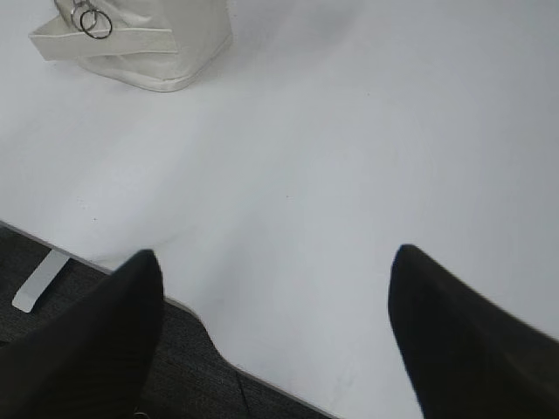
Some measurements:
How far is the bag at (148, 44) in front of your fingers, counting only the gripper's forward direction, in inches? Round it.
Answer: 15
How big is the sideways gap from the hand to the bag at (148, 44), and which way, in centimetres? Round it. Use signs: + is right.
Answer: -12
